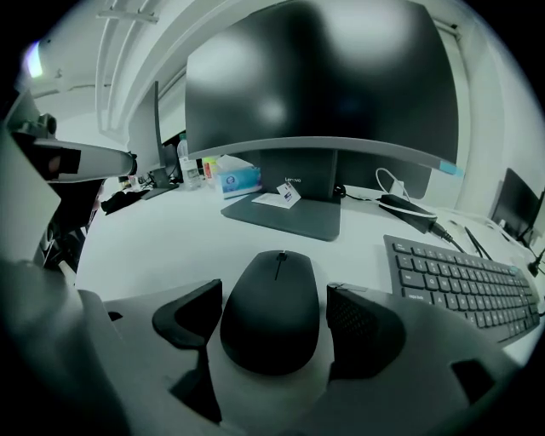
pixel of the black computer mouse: (x=273, y=328)
